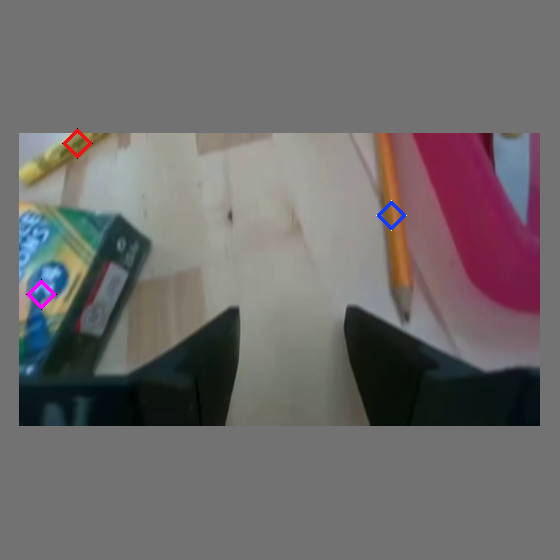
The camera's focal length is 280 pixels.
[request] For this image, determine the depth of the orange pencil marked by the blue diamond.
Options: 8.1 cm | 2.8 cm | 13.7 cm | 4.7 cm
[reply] 13.7 cm
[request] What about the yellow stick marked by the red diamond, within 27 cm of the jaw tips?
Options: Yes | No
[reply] Yes
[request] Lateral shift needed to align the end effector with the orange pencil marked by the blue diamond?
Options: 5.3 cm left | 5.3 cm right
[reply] 5.3 cm right
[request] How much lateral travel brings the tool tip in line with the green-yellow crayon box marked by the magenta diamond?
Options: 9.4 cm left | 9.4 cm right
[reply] 9.4 cm left
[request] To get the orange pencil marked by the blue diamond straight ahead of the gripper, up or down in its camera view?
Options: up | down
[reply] up
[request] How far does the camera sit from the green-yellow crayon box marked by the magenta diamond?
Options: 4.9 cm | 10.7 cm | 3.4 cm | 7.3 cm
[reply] 10.7 cm
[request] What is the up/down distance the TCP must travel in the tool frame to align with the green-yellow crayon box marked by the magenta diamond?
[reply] 0.9 cm up
